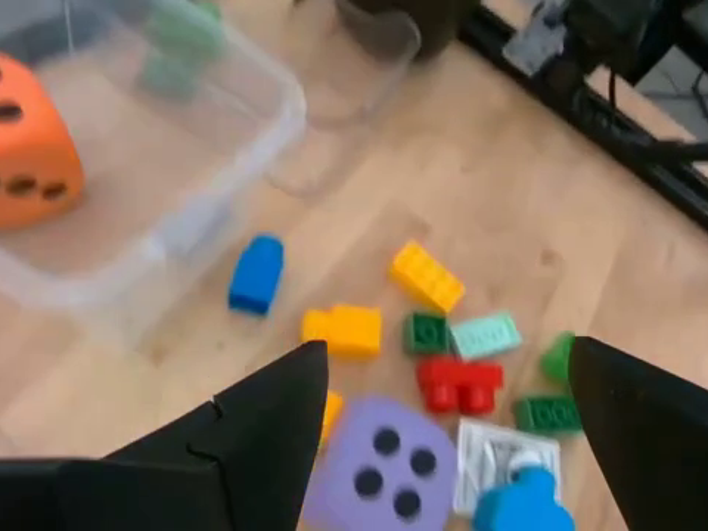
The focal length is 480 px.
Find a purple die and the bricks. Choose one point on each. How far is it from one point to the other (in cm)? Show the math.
Purple die: at (379, 471), depth ≈ 27.1 cm
Bricks: at (428, 276), depth ≈ 41.7 cm
Gap across the image ≈ 11.5 cm
Depth gap = 41.7 − 27.1 = 14.6 cm
Distance = √(gap across the image² + depth gap²) = √(11.5² + 14.6²) = 18.6 cm
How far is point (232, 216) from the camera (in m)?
0.361
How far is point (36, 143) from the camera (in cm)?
28.8
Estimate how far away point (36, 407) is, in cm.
29.2
